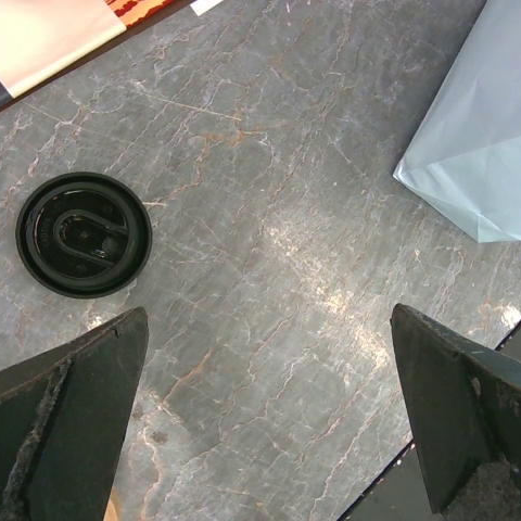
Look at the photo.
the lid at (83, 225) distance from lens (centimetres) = 29
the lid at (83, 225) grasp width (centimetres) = 9
